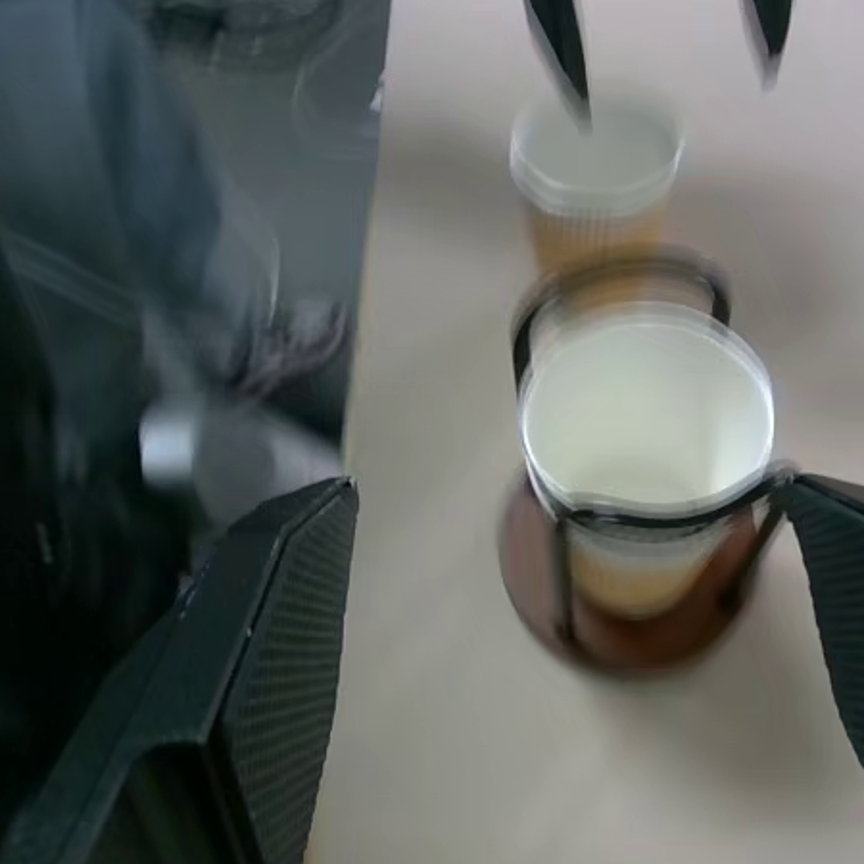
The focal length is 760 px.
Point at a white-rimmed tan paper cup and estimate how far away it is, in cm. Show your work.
Location: (598, 210)
Edges: (521, 192), (680, 152)
Size in pixels = sqrt((680 - 521)^2 + (192 - 152)^2) = 164 px
Real size: about 7.0 cm
Depth = focal length * real size / size in pixels = 760 * 7.0 / 164 = 32.4 cm
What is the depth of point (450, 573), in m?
0.32
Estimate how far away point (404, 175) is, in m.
0.45
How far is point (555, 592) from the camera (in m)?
0.30
